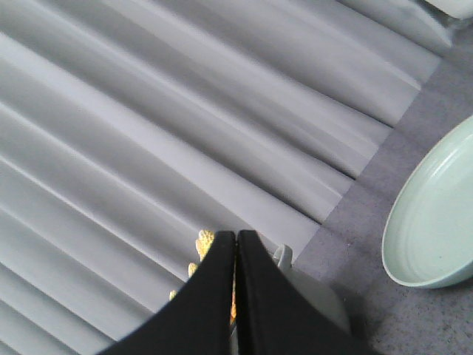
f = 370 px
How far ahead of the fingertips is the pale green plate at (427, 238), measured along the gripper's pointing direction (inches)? Around 8.8 in
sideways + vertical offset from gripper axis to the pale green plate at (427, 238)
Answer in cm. Right by 19.8 cm / down by 13.5 cm
